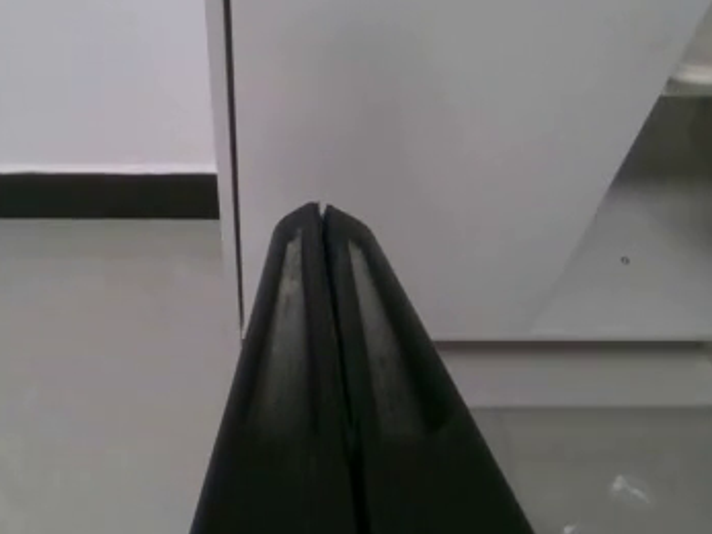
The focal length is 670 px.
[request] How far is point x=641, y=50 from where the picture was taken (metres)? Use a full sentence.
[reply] The z-distance from the camera to point x=641, y=50 is 0.327 m.
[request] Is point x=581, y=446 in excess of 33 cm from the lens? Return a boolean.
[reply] True
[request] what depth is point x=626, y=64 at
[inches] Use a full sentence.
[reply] The distance from the camera to point x=626, y=64 is 13.1 in.
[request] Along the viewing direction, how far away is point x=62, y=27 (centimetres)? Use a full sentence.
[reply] Point x=62, y=27 lies at roughly 51.6 cm from the camera.
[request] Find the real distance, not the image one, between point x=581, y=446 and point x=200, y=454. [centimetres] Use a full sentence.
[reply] Point x=581, y=446 and point x=200, y=454 sit about 32.4 cm from each other.
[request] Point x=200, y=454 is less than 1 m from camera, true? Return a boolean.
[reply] True
